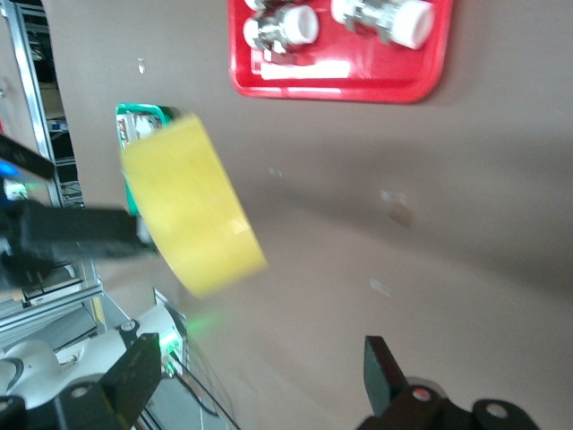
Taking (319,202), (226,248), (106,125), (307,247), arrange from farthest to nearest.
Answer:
(106,125) → (307,247) → (319,202) → (226,248)

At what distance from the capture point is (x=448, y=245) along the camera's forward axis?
0.40 metres

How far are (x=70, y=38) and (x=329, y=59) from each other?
3.425 ft

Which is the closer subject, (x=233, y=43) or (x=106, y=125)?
(x=233, y=43)

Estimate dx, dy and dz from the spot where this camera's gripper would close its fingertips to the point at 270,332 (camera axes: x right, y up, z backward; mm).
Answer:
(-25, -172, -527)

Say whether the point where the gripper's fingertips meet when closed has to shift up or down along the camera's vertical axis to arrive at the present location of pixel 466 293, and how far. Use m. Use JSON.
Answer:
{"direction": "down", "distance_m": 0.029}

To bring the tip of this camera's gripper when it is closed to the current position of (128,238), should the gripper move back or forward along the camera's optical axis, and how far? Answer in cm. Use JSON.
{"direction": "forward", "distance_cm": 10.5}

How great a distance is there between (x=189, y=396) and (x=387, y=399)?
1184mm

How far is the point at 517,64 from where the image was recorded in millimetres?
311

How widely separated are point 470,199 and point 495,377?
0.689 feet

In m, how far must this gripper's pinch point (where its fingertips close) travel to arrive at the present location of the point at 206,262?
0.09

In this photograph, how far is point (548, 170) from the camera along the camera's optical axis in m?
0.31

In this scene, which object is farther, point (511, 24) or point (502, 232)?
point (502, 232)

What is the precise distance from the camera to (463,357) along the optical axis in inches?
16.38

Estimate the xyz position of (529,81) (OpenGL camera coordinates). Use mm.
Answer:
(216, 122, -308)

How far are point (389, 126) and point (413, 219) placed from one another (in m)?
0.12

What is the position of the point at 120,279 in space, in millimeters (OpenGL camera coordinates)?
(-643, -242, -1316)

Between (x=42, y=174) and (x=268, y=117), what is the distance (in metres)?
0.32

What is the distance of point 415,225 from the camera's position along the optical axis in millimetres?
419

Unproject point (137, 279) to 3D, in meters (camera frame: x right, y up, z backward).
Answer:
(-0.517, -0.214, -1.179)

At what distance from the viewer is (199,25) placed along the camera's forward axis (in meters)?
0.62

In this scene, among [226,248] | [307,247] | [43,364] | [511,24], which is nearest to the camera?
[226,248]

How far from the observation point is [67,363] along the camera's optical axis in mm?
816

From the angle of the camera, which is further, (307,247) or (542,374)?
(307,247)

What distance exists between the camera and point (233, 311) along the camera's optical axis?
774 mm

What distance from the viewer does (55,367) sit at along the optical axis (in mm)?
771

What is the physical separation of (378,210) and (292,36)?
0.803ft
